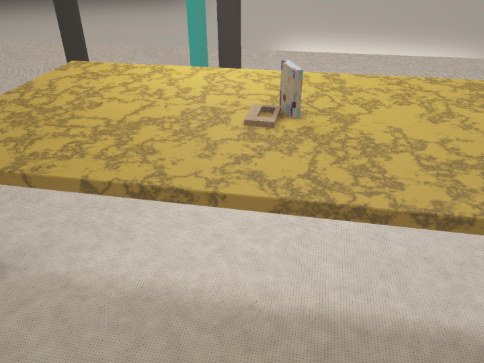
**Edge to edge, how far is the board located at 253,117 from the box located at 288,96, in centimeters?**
0.7

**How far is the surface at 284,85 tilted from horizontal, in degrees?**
90

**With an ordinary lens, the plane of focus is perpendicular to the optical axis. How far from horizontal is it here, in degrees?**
59

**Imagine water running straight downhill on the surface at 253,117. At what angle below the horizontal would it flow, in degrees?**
1

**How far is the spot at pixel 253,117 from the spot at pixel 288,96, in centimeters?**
9.9

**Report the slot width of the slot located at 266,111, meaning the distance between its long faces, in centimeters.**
3.3

